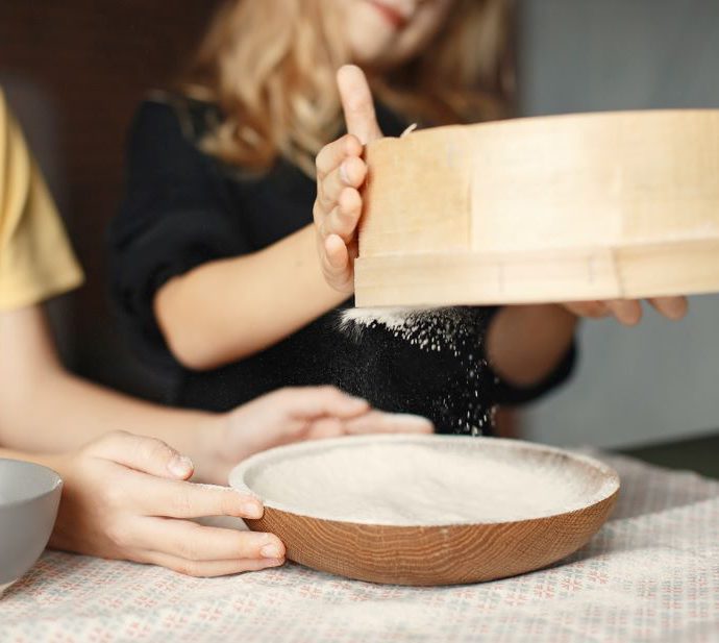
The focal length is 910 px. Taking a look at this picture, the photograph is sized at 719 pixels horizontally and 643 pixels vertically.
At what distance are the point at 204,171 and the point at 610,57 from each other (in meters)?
1.62

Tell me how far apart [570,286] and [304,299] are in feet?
0.83

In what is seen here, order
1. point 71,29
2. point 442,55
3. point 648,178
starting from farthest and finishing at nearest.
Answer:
point 71,29, point 442,55, point 648,178

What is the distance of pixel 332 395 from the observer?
2.40ft

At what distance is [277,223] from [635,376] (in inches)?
67.9

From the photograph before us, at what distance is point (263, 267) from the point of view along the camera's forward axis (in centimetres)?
72

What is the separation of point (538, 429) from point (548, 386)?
1.34 m

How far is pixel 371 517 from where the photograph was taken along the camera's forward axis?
53 centimetres

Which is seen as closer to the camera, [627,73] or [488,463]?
[488,463]

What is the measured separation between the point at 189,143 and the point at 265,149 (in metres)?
0.12

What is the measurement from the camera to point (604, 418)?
234 cm

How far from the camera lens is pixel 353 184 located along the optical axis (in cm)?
54

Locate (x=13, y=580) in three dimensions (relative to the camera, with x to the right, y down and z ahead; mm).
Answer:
(-194, 145, 512)

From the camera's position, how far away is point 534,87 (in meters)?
2.32

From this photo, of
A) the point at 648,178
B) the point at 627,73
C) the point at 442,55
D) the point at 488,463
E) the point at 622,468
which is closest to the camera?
the point at 648,178

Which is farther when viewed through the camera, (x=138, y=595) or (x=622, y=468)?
(x=622, y=468)

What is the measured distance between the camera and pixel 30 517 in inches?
19.6

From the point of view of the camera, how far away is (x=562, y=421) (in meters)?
2.38

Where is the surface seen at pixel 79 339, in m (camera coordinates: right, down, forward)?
(-0.91, 0.06, 2.98)

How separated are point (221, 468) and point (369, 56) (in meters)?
0.42

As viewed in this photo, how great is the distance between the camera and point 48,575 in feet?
1.90

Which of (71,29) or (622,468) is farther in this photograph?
(71,29)

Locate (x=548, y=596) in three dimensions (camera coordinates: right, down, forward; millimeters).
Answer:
(110, 160, 532)
